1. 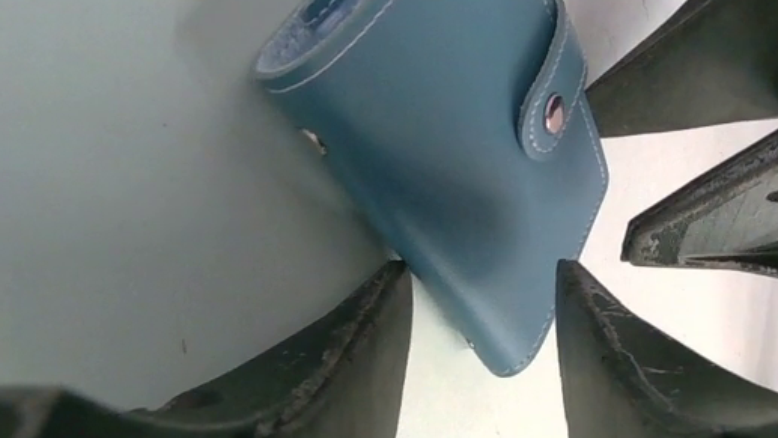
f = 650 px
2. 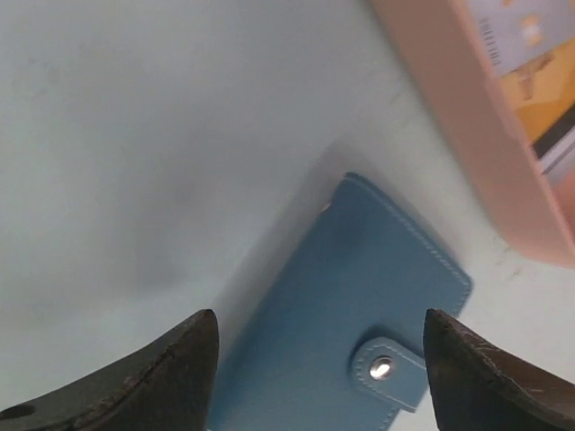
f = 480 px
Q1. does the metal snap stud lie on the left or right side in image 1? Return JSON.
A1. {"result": "right"}

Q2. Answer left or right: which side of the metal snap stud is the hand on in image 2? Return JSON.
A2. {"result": "left"}

